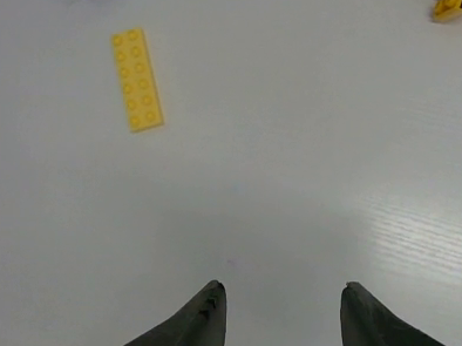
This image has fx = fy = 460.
1. How wide is the yellow plate at pixel x=138, y=79, for grasping purposes? In centimetres, please. No need to be exact. Leave out the unit.
3
2. Tell me how long the yellow plate at pixel x=138, y=79 is, end to end. In centimetres, please. No need to be exact. Leave out the unit.
10
3. In this picture, how far from the camera is the yellow plate at pixel x=138, y=79? In centimetres, please. No need to be exact. Leave out the unit.
43
